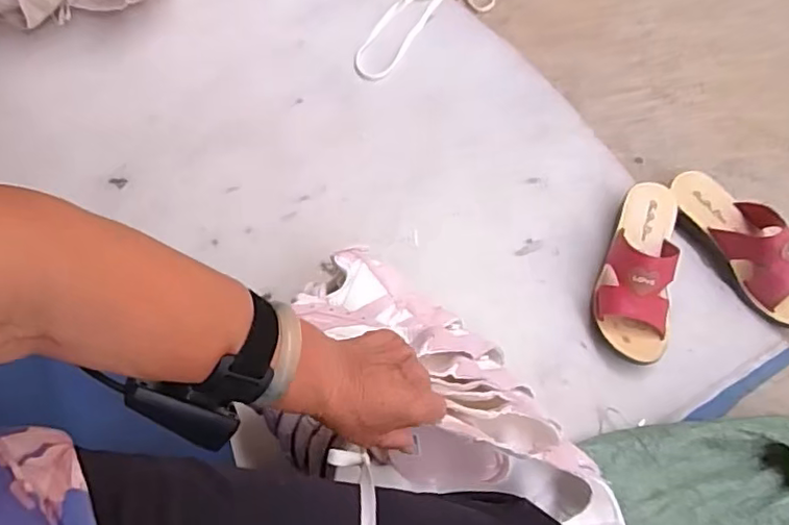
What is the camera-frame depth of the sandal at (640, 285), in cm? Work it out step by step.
Edges: (649, 182), (624, 358)
True span across the view ≈ 21.2 cm
Span in the image = √((649 − 624)² + (358 − 182)²) = 178 px
Focal length ≈ 620 px
Depth = focal length × true span / span in the image = 620 × 21.2 / 178 = 73.8 cm
